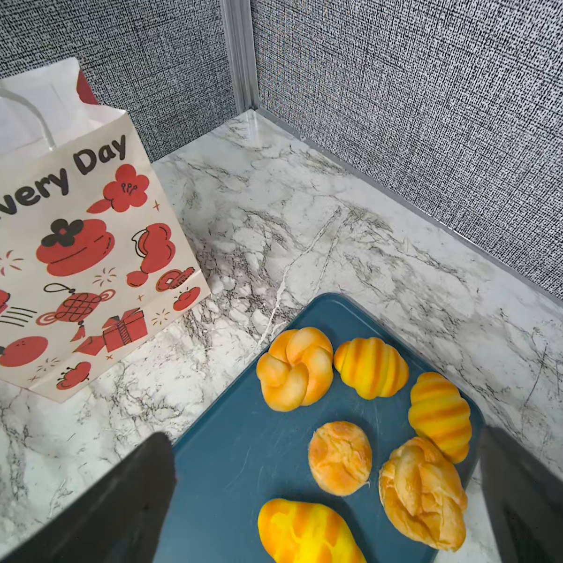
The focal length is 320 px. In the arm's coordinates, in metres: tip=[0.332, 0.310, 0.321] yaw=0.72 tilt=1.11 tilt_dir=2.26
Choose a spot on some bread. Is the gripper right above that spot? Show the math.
Bread: pixel (420, 487)
Spot straight below the gripper: (306, 503)
Offset right in the image ~ 0.111 m
Offset up in the image ~ 0.013 m
Image right, in the arm's axes = (cos(yaw), sin(yaw)) = (cos(0.72), sin(0.72)) = (0.752, 0.659)
Image up, in the arm's axes = (-sin(yaw), cos(yaw)) = (-0.659, 0.752)
Move = offset right * image right + offset up * image up = 0.111 * (0.752, 0.659) + 0.013 * (-0.659, 0.752) = (0.075, 0.083) m
Target = tip + move = (0.332, 0.310) + (0.075, 0.083) = (0.407, 0.393) m
Distance to move = sqrt(0.075**2 + 0.083**2) = 0.112 m
Lined up (within 0.02 m)? 0.112 >= 0.02, so no
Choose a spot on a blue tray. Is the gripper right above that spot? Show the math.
Blue tray: pixel (241, 464)
Spot straight below the gripper: (306, 503)
Offset right in the image ~ -0.072 m
Offset up in the image ~ 0.034 m
Image right, in the arm's axes = (cos(yaw), sin(yaw)) = (cos(0.72), sin(0.72)) = (0.752, 0.659)
Image up, in the arm's axes = (-sin(yaw), cos(yaw)) = (-0.659, 0.752)
Move = offset right * image right + offset up * image up = -0.072 * (0.752, 0.659) + 0.034 * (-0.659, 0.752) = (-0.077, -0.022) m
Target = tip + move = (0.332, 0.310) + (-0.077, -0.022) = (0.255, 0.288) m
Distance to move = sqrt((-0.077)**2 + (-0.022)**2) = 0.080 m
Lined up (within 0.02 m)? 0.080 >= 0.02, so no
